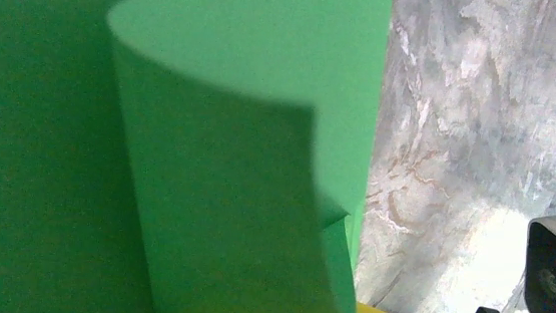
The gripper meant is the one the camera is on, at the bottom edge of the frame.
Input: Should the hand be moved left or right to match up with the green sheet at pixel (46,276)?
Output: Left.
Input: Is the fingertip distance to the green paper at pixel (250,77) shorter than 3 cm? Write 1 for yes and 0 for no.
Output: 0
